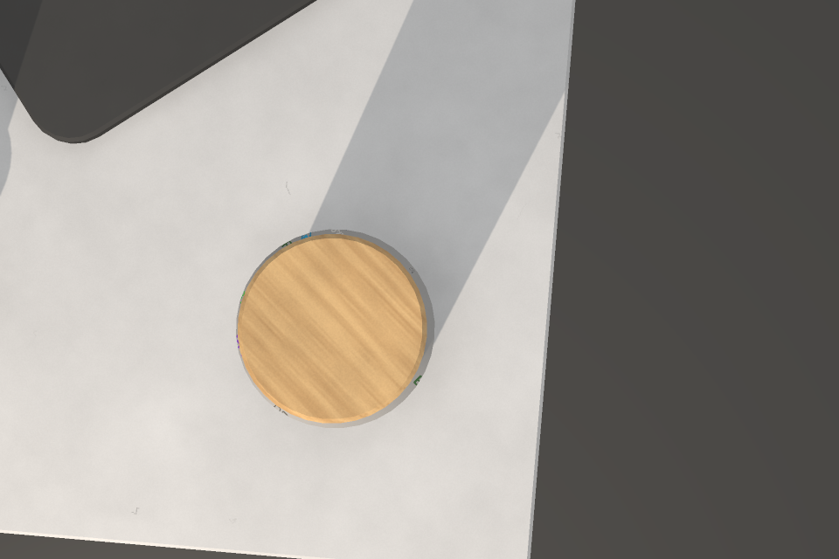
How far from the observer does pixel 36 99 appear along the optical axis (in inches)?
25.64

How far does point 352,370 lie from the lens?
502 mm

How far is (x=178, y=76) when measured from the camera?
65.2 centimetres

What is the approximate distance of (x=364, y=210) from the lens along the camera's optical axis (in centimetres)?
65.8

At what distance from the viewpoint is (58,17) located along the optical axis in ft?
2.142

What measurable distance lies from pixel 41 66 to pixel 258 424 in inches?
9.13

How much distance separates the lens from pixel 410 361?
0.502 m

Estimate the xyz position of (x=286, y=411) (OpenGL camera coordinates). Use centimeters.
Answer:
(-5.9, -5.9, -52.0)

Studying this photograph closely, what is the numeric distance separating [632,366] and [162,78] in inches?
32.70

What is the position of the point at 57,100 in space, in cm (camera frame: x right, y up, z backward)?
(-20.1, 9.9, -65.1)

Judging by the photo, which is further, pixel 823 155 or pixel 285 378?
pixel 823 155

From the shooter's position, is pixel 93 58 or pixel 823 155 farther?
pixel 823 155

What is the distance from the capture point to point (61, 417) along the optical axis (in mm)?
654

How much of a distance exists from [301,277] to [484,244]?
0.583 feet

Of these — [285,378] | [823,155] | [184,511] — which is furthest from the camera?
[823,155]

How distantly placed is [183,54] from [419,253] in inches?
6.75

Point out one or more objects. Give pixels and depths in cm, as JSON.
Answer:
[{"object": "jar", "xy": [335, 328], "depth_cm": 50.3}]

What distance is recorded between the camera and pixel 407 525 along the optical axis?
651 millimetres
